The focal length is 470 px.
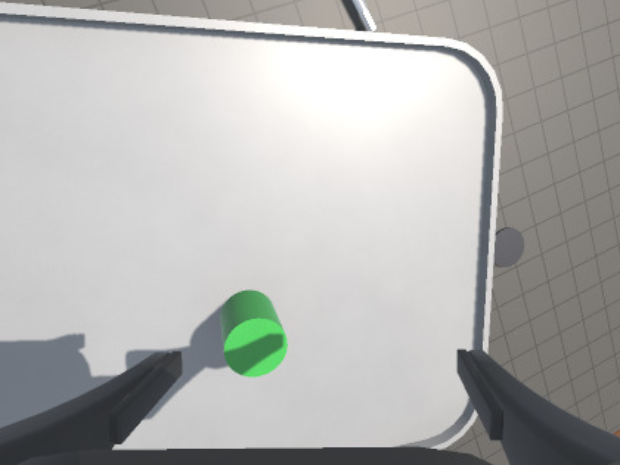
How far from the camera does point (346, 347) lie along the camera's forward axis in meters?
0.261

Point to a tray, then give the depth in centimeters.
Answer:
[177,205], 22.7 centimeters

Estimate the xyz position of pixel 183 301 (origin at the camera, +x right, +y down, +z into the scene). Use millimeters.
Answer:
(-60, 34, 237)

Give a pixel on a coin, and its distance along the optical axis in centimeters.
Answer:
(508, 247), 27.4 centimeters

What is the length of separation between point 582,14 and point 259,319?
0.825ft

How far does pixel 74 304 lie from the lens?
22.6cm

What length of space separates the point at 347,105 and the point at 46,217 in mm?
146

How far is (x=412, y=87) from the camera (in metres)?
0.240

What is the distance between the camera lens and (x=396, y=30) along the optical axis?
0.235m

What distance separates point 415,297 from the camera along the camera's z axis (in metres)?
0.265

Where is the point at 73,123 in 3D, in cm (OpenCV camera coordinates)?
(-10.0, -4.7, 21.1)

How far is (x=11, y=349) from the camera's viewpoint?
0.224 metres

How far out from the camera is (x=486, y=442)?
302mm

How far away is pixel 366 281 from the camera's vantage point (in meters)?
0.256

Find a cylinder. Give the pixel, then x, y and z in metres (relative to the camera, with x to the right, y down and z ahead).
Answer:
(251, 334), at (-0.024, 0.044, 0.206)
